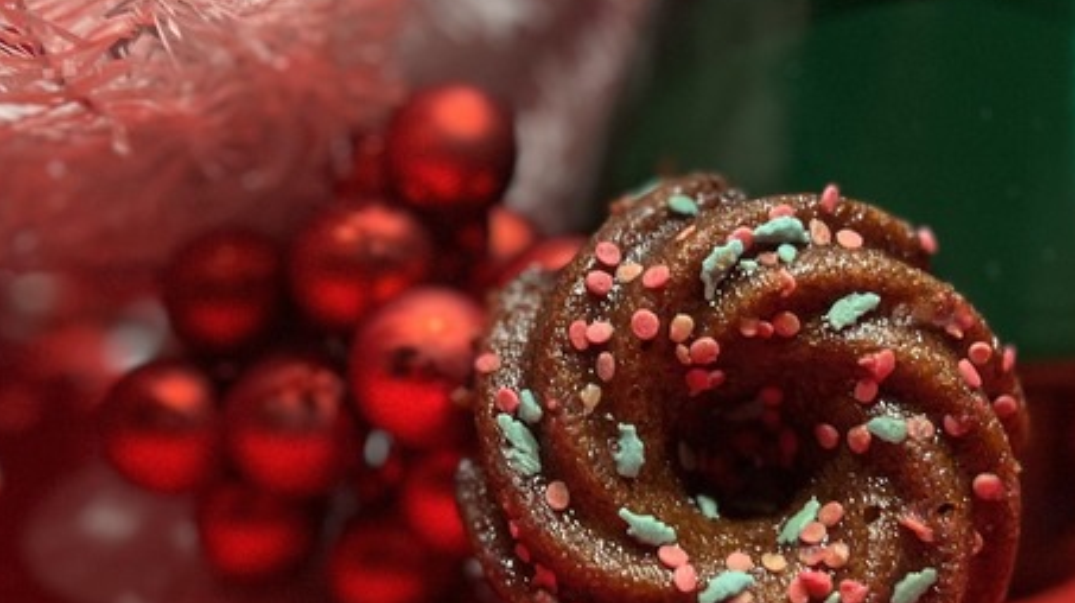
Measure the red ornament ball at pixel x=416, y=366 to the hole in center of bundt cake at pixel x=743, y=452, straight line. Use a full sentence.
Measured in 3D, the distance from the red ornament ball at pixel x=416, y=366 to the hole in center of bundt cake at pixel x=743, y=452 is 5.6 cm.

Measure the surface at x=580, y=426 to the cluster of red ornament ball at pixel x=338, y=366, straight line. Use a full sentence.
Measured in 3D, the distance from the surface at x=580, y=426 to the cluster of red ornament ball at pixel x=338, y=366 is 6.2 cm.

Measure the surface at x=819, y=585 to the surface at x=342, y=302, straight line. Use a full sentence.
Measured in 3D, the distance from the surface at x=819, y=585 to the surface at x=342, y=302 is 10.1 cm.

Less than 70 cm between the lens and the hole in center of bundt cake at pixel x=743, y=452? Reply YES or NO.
YES.

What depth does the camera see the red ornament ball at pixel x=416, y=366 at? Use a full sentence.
In camera coordinates, the red ornament ball at pixel x=416, y=366 has a depth of 36.4 cm.

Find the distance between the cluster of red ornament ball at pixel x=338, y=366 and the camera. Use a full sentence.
The depth of the cluster of red ornament ball at pixel x=338, y=366 is 38.6 cm.

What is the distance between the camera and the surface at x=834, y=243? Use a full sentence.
The image puts the surface at x=834, y=243 at a depth of 35.2 cm.

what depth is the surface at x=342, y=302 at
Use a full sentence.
From where the picture was taken, the surface at x=342, y=302 is about 38.1 cm away.

